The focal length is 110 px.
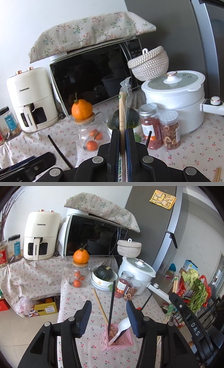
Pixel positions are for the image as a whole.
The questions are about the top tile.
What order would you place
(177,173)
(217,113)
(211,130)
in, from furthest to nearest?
(211,130) > (217,113) > (177,173)

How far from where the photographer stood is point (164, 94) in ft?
1.281

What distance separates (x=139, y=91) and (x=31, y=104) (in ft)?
1.901

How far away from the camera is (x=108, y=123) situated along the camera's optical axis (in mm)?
519

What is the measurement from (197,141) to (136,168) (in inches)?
16.59

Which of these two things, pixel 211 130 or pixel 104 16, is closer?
pixel 211 130

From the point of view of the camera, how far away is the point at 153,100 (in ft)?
1.416

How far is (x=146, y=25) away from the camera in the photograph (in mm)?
608

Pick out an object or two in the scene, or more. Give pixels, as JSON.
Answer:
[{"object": "clear plastic sleeve", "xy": [124, 107]}]

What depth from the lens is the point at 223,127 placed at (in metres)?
0.361

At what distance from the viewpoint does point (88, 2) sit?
2.772 ft

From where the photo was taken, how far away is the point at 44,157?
14.1 cm

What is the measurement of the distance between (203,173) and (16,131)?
80.9 cm

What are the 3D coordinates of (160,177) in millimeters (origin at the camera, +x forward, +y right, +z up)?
(57, 25, -45)

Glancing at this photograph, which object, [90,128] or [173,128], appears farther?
[90,128]

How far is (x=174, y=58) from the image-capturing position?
2.352 feet

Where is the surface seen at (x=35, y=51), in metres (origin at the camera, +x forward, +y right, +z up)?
(0.450, -0.297, 0.151)
